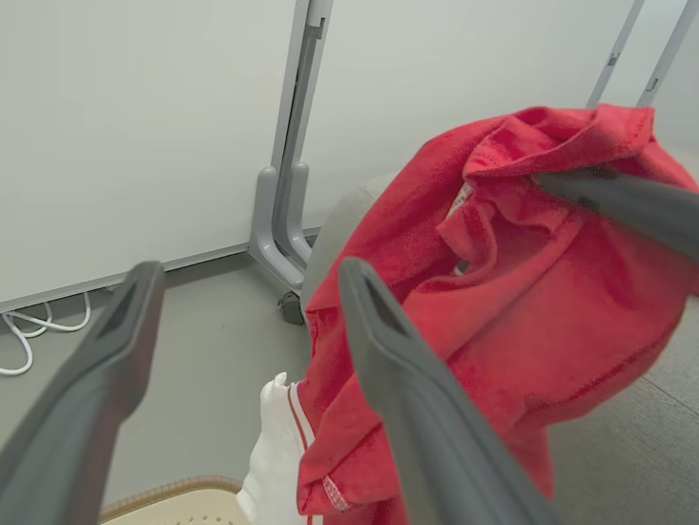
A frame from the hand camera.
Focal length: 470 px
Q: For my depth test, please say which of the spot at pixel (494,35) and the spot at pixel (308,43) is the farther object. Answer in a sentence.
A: The spot at pixel (494,35), it's more distant.
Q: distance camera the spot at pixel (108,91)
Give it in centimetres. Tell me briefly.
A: Roughly 58.2 cm from the viewpoint.
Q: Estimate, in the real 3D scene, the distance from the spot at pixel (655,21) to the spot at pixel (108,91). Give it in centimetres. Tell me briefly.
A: Best guess: 144.7 cm.
